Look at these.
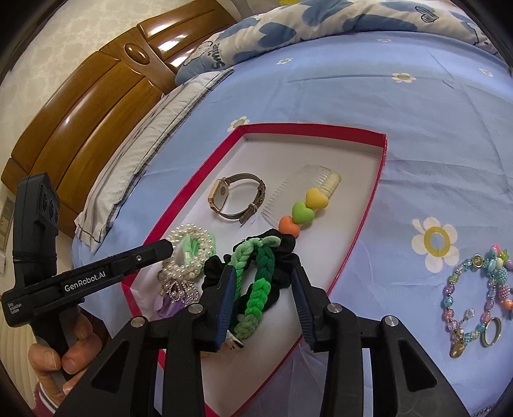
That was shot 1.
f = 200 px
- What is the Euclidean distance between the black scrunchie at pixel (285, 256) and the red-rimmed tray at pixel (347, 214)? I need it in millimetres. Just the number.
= 68
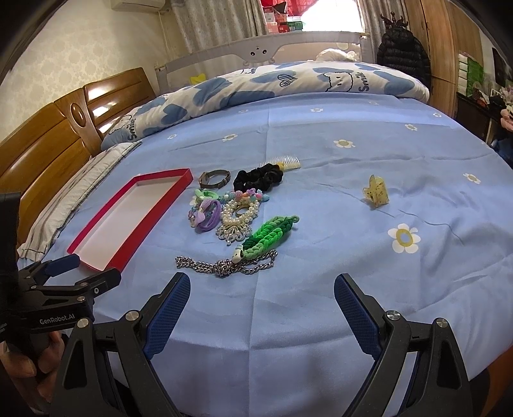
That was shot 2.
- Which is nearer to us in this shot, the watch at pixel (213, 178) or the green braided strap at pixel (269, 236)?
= green braided strap
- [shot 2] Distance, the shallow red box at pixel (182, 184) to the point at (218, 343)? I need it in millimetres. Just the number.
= 326
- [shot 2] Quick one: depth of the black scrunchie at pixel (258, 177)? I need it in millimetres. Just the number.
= 345
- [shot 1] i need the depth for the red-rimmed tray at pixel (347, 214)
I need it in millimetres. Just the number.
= 161
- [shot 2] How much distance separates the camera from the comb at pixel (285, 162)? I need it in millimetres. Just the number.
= 383
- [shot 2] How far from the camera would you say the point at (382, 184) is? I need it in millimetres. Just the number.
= 234
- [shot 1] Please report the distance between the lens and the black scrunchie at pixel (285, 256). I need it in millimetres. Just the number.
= 145
